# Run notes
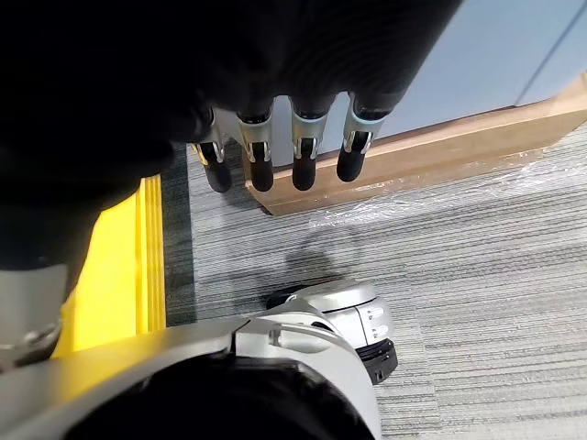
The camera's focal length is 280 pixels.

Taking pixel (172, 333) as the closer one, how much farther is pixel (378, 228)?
I'd say 39.3 cm.
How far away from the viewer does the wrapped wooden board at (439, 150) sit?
Approximately 38.9 cm.
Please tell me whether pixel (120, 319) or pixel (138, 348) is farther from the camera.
Pixel (120, 319), I'd say.
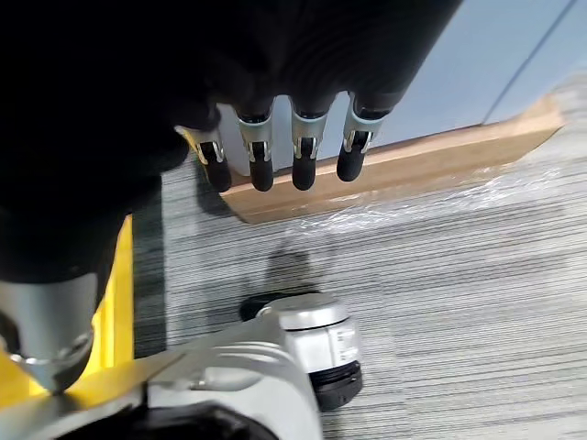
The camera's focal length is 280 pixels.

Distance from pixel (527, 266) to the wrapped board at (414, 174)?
Approximately 27.1 cm.
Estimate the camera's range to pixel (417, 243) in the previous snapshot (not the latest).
Somewhere near 51.2 cm.
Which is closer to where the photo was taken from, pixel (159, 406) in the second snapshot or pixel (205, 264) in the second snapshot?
Pixel (159, 406) in the second snapshot is in front.
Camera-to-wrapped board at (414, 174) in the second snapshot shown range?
Maybe 45.0 cm.
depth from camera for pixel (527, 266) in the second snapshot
Somewhere near 48.7 cm.
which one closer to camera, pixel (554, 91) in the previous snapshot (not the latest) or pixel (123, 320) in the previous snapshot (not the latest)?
Pretty sure it's pixel (554, 91) in the previous snapshot (not the latest).
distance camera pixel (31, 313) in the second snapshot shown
Maybe 7.0 cm.
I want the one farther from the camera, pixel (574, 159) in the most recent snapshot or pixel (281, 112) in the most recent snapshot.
Pixel (574, 159) in the most recent snapshot is further away.
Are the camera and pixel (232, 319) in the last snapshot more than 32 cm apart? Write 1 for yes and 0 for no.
1
